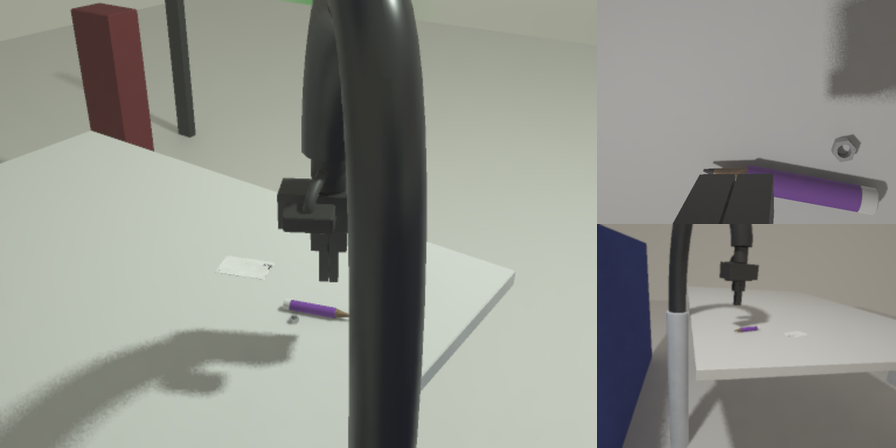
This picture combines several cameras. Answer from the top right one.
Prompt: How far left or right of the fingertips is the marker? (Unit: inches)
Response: Right: 1.3 inches

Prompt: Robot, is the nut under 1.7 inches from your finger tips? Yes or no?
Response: No

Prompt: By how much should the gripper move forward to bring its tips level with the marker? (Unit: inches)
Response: 2.9 inches

